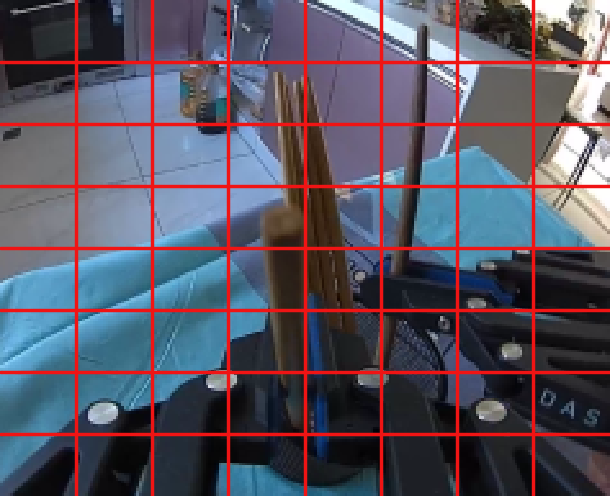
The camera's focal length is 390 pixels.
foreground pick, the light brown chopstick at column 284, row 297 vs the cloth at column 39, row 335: the light brown chopstick
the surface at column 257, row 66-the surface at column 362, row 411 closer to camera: the surface at column 362, row 411
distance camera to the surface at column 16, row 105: 1644 mm
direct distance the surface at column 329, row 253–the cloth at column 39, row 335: 220 mm
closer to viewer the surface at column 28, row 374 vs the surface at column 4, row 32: the surface at column 28, row 374
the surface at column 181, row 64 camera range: 2102 mm
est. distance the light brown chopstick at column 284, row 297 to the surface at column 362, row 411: 31 mm
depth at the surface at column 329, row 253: 154 mm
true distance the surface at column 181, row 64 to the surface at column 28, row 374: 2321 mm
